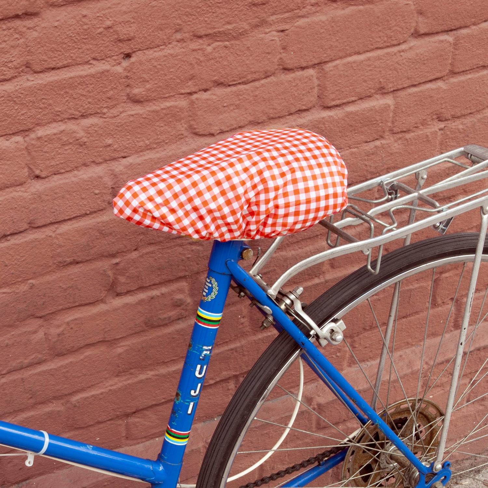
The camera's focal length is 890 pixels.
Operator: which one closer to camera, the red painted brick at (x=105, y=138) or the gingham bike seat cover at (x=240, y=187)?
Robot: gingham bike seat cover
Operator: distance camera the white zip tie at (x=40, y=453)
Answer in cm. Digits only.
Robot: 107.6
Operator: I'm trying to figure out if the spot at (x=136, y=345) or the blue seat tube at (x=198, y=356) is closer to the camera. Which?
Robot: blue seat tube at (x=198, y=356)
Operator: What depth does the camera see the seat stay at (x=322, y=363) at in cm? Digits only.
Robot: 113.3
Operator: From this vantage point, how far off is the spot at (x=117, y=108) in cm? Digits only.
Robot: 118.7
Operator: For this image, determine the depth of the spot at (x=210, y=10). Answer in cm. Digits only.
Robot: 118.3
